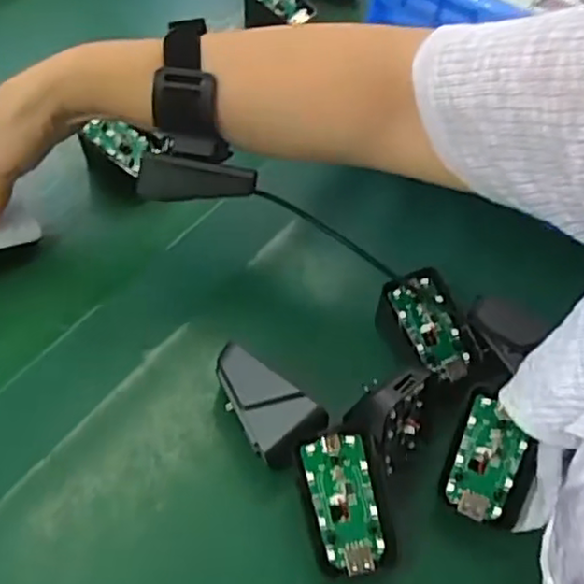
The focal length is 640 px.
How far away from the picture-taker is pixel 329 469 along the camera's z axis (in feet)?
1.097

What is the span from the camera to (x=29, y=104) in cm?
34.2

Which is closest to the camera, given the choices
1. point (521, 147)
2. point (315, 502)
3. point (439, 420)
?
point (521, 147)

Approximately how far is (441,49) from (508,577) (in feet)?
0.868

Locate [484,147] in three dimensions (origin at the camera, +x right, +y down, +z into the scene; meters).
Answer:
(0.088, -0.067, 0.302)

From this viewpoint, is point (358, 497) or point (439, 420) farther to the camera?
point (439, 420)

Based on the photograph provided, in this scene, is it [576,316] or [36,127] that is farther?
[36,127]

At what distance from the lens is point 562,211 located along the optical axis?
30.4 cm

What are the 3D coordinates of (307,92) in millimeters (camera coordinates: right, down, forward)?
(8, -106, 336)

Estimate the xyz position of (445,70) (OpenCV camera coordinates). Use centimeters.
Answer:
(7.1, -10.5, 30.4)

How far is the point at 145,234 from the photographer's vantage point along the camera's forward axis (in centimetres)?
45.7

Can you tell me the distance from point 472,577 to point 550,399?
10.7 cm

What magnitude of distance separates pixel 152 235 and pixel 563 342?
0.912 ft

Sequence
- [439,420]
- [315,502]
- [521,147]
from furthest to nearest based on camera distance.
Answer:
[439,420]
[315,502]
[521,147]

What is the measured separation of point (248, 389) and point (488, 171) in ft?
0.535

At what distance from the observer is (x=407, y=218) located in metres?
0.440

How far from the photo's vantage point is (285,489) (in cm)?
35.9

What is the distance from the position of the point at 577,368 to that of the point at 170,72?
0.245 meters

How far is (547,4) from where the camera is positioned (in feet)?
1.710

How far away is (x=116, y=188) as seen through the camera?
46.7 centimetres

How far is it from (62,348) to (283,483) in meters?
0.158

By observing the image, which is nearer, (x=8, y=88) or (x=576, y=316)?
(x=576, y=316)

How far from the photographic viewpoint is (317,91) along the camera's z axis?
33.5 centimetres
